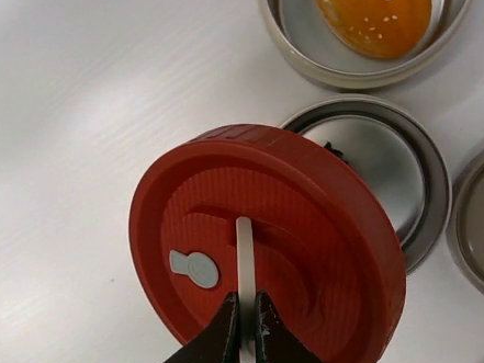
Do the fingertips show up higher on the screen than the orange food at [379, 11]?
No.
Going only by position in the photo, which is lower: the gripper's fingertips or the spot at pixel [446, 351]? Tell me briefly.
In the photo, the spot at pixel [446, 351] appears lower than the gripper's fingertips.
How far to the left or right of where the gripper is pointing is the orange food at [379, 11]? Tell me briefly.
About 6.7 cm to the right, I think.
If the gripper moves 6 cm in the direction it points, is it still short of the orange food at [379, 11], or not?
Yes.
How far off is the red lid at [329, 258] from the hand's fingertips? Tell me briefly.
Looks like 3.1 cm.
